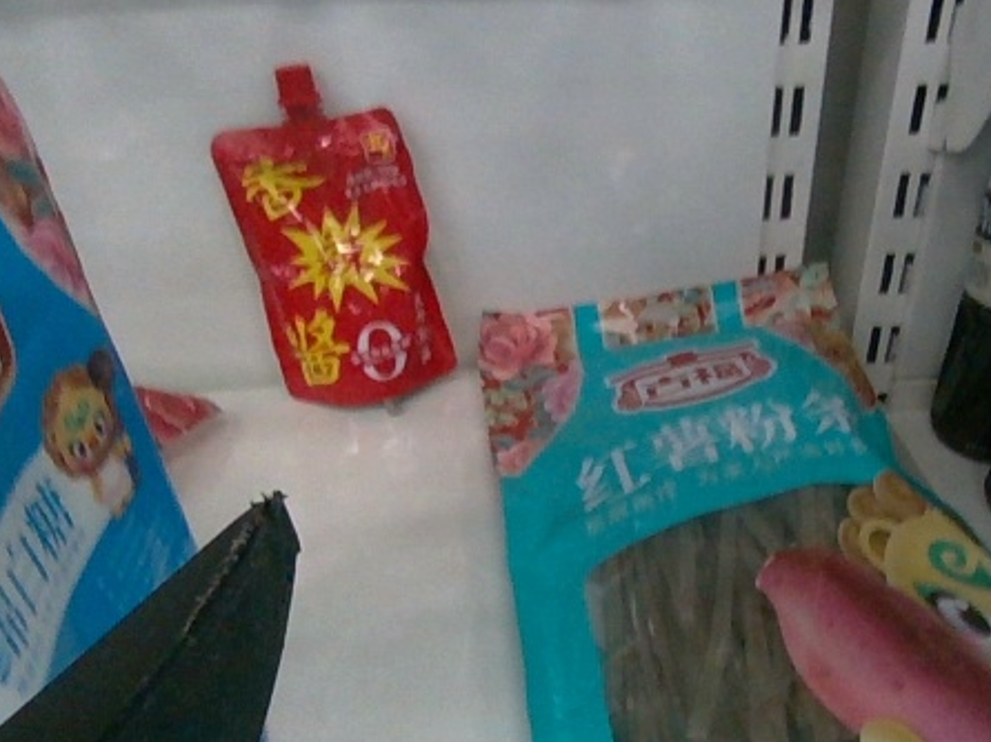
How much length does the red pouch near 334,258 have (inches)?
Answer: In real life, the red pouch near 334,258 is about 6.8 inches long.
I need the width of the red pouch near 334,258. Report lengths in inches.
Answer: In reality, the red pouch near 334,258 is 3.6 inches wide.
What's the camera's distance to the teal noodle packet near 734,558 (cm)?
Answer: The teal noodle packet near 734,558 sits 32.1 centimetres from the camera.
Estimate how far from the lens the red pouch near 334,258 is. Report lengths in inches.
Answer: From the viewpoint of this photo, the red pouch near 334,258 is 17.8 inches away.
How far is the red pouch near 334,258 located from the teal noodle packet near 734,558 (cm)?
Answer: Taking depth into account, the red pouch near 334,258 and the teal noodle packet near 734,558 are 25.2 centimetres apart.
